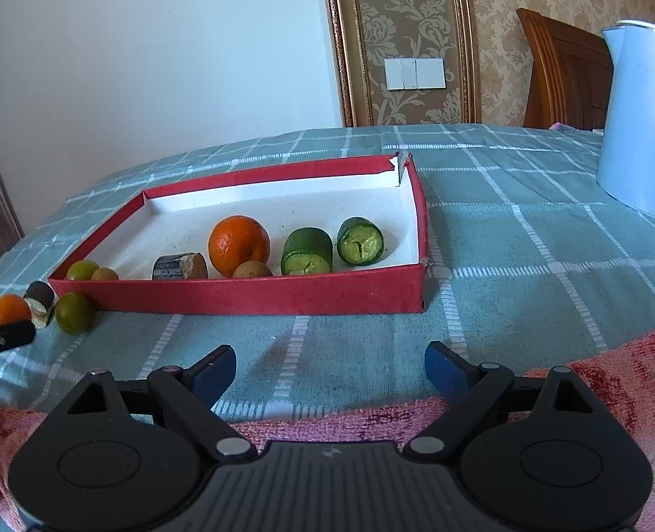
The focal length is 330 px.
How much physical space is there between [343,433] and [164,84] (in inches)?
36.51

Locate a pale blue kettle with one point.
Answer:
(643,118)

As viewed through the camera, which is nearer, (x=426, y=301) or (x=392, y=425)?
(x=392, y=425)

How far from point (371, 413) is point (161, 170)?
60.8 centimetres

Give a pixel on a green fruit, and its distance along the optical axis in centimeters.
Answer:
(82, 270), 21.6 centimeters

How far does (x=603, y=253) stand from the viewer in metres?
0.19

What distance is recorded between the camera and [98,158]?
0.77 metres

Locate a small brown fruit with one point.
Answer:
(251, 269)

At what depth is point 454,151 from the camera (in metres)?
0.41

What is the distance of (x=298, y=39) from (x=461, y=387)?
35.18 inches

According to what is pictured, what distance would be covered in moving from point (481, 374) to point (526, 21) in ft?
3.64

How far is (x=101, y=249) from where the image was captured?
282 mm

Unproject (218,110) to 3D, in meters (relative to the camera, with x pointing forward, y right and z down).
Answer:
(0.781, -0.293, -0.419)

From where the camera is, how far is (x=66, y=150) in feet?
2.37

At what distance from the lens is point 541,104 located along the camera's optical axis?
749 mm

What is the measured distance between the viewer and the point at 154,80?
697 mm

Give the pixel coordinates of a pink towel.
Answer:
(599, 374)

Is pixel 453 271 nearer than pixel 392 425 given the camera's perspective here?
No

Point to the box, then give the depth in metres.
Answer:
(255, 297), 0.175 metres

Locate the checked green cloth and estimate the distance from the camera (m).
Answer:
(533, 259), 0.200 m

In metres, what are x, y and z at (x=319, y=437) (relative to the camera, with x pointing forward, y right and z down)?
(0.114, -0.003, 0.066)

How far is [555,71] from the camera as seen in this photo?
67.7 centimetres
